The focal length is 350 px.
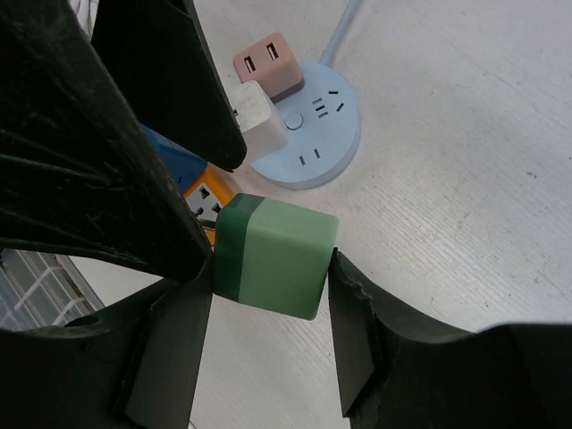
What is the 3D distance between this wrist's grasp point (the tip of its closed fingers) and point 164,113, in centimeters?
8.0

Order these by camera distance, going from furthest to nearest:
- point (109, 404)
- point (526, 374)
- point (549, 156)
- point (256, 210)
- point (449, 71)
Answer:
point (449, 71), point (549, 156), point (256, 210), point (109, 404), point (526, 374)

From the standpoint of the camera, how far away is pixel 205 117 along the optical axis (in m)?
0.155

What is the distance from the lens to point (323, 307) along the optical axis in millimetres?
287

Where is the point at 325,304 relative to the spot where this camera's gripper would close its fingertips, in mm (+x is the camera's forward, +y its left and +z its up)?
(138, -39, -53)

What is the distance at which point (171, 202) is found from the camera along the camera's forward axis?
8.7 cm

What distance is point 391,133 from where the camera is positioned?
288 mm

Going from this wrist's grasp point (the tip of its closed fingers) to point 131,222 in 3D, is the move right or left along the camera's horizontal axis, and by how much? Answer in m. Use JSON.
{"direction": "left", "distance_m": 0.032}

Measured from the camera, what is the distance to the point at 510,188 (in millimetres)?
261

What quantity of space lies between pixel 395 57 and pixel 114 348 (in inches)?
12.05

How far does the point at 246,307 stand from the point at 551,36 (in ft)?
1.059

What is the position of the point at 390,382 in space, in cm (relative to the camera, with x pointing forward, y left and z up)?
(6.4, -1.9, -3.0)

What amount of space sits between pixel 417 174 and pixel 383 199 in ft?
0.108

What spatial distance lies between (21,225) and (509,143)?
0.301 m

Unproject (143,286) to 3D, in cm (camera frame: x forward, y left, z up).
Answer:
(33.3, 13.7, -6.4)

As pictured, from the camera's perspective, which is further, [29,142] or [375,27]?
[375,27]

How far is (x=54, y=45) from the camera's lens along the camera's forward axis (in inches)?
2.48

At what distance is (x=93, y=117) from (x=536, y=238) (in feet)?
0.949

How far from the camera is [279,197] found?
30.7 centimetres

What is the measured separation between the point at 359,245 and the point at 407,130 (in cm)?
10.1

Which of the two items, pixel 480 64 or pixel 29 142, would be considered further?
pixel 480 64

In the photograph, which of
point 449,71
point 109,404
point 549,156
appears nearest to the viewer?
point 109,404

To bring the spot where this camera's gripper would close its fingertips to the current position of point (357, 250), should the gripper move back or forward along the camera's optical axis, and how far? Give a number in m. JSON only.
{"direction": "forward", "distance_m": 0.136}

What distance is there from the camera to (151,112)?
15.5cm

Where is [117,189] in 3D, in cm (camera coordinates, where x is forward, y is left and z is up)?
(8.2, 4.0, 0.7)

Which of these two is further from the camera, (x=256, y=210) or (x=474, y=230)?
(x=474, y=230)

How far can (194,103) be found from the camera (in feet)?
0.500
